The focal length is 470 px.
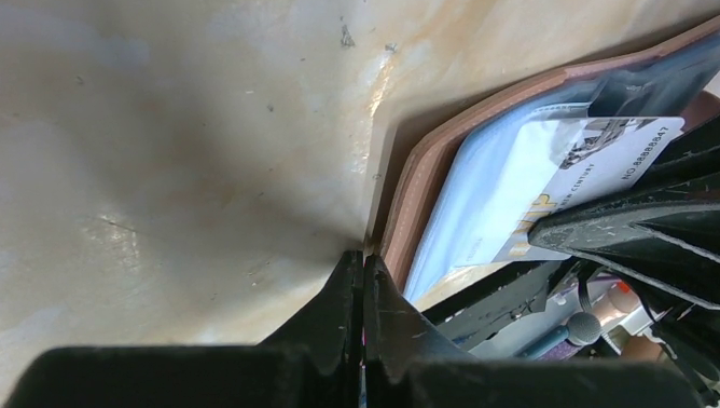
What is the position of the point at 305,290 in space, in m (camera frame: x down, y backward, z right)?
(0.028, -0.149, -0.017)

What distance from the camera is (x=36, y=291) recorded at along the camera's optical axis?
0.09 metres

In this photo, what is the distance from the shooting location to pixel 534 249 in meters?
0.20

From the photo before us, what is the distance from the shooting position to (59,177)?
71 mm

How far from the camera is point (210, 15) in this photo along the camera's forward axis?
0.215 feet

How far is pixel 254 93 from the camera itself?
0.08m

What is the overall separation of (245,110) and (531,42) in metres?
0.08

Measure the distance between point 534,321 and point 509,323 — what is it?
0.469 feet

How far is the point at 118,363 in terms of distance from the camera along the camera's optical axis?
0.107ft

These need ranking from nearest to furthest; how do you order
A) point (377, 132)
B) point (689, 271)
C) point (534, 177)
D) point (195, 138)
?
1. point (195, 138)
2. point (377, 132)
3. point (534, 177)
4. point (689, 271)

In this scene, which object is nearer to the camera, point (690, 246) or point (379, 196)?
point (379, 196)

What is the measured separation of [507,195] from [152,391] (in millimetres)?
139

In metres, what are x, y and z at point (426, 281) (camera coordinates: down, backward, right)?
(0.029, -0.176, 0.025)

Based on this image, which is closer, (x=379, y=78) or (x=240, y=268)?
(x=379, y=78)

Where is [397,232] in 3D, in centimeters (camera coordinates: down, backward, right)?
(0.9, -14.0, 1.1)

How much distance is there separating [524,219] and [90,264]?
144 mm

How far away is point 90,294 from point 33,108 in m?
0.05

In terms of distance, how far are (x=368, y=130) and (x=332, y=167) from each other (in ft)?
0.04

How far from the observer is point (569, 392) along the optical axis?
3.1 cm

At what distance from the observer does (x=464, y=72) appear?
110 millimetres

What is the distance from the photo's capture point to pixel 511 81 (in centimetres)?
12.4

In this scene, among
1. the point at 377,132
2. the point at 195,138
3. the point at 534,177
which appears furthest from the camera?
the point at 534,177

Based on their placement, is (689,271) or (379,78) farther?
(689,271)
